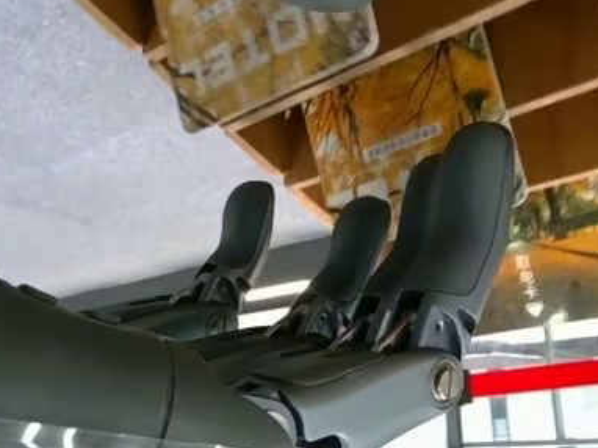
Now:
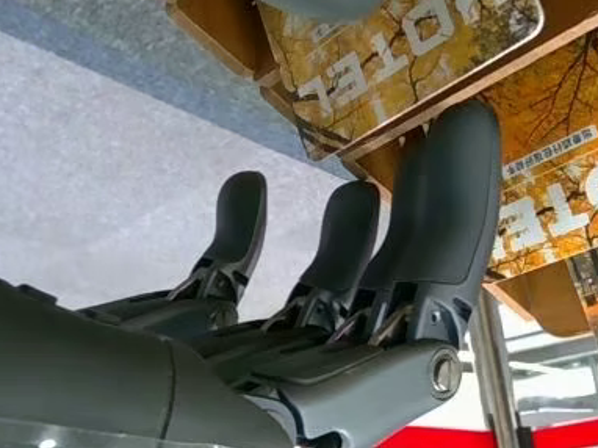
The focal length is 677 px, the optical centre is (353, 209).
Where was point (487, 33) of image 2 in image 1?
[332, 45]
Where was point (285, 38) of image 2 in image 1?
[172, 17]
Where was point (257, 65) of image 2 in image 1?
[145, 39]
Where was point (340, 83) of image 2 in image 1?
[214, 67]
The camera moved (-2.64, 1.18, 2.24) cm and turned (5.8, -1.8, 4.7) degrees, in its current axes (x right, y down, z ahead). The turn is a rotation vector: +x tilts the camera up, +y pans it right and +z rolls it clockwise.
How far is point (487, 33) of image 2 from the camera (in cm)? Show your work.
Match in image 1: (332, 45)
Lens distortion: small
With the camera's turn undone = (332, 45) rotated by (-5.8, 1.8, -4.7) degrees = (343, 117)
Parallax in x = 343 − 487 = -144 px
Pixels from centre = 343 − 353 = -10 px
Depth = (focal length × move right − pixels from centre × move ahead) ÷ parallax = (677 × (-2.64) − (-10) × 2.24) ÷ (-144) = (-1787.28 − (-22.4)) ÷ (-144) = -1764.88 ÷ (-144) = 12.3 cm
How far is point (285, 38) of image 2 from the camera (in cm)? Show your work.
Match in image 1: (172, 17)
Lens distortion: small
With the camera's turn undone = (172, 17) rotated by (-5.8, 1.8, -4.7) degrees = (186, 104)
Parallax in x = 186 − 285 = -99 px
Pixels from centre = 186 − 353 = -167 px
Depth = (focal length × move right − pixels from centre × move ahead) ÷ parallax = (677 × (-2.64) − (-167) × 2.24) ÷ (-99) = (-1787.28 − (-374.08)) ÷ (-99) = -1413.2 ÷ (-99) = 14.3 cm
